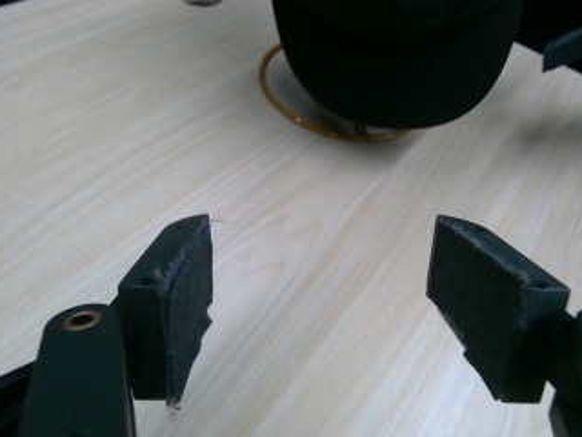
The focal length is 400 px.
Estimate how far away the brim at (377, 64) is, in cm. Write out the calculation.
Physical size ≈ 14.6 cm
Opposite edges: (290, 64), (502, 64)
Apparent size = 502 − 290 = 212 px
Depth = focal length × physical size ÷ apparent size = 400 × 14.6 ÷ 212 = 27.5 cm
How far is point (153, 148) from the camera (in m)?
0.291
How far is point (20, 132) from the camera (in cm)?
27.9
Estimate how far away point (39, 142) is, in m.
0.276
